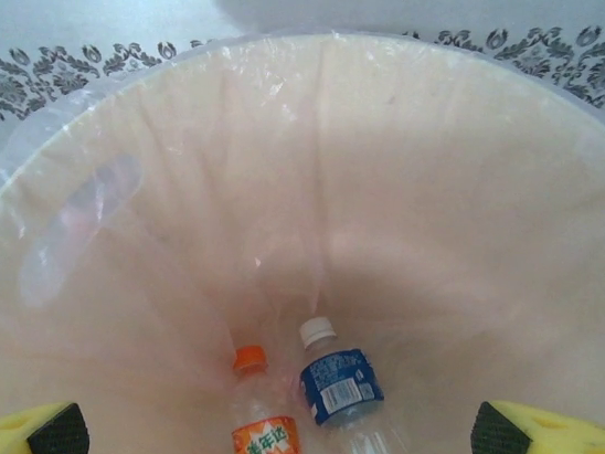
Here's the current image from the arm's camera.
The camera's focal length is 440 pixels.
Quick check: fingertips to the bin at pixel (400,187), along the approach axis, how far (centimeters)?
16.6 centimeters.
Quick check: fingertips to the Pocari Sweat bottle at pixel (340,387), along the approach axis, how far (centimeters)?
19.1 centimeters.
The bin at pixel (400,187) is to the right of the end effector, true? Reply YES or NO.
YES.
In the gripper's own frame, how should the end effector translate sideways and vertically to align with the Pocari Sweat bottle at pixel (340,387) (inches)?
Right: 1.9 inches and down: 6.5 inches.
